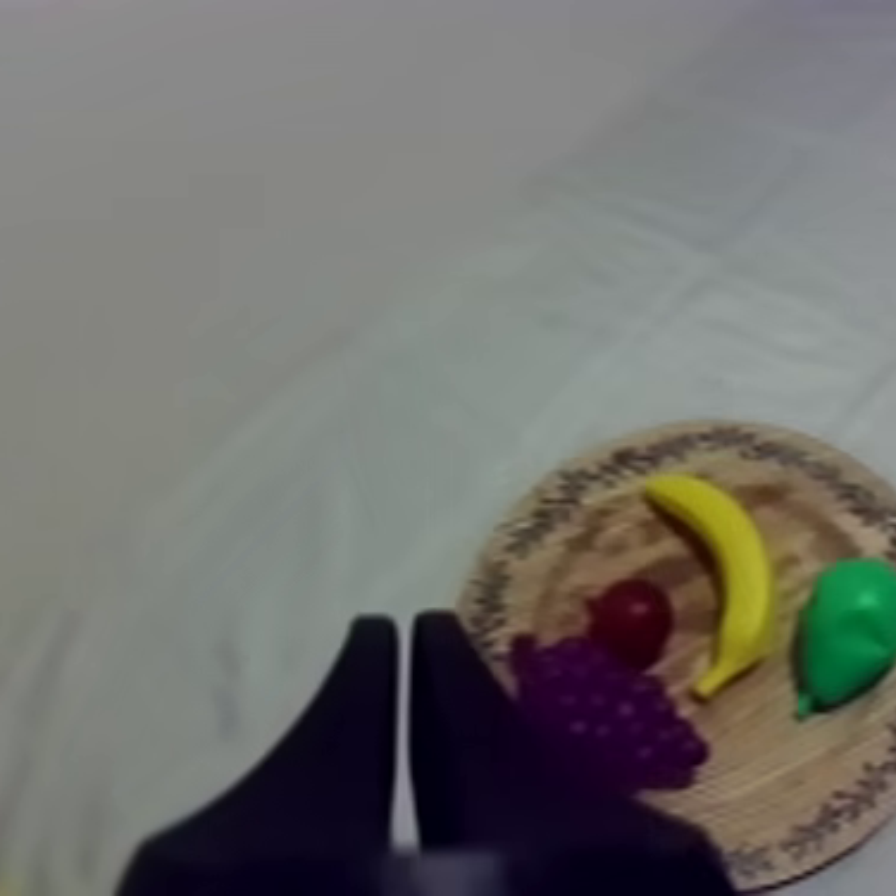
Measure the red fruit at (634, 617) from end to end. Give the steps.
Real size ≈ 4.9 cm
Edge pixels: (608, 652), (657, 587)
Apparent size = sqrt((657 - 608)^2 + (652 - 587)^2) = 81 px
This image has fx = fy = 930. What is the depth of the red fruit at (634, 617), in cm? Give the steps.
Distance from the camera = focal length * real size / apparent size = 930 * 4.9 / 81 = 56.3 cm
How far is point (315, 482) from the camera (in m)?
0.718
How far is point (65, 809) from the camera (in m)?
0.591
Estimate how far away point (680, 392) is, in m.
0.671
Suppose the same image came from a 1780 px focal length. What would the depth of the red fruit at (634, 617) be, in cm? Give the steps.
Distance from the camera = focal length * real size / apparent size = 1780 * 4.9 / 81 = 107.7 cm
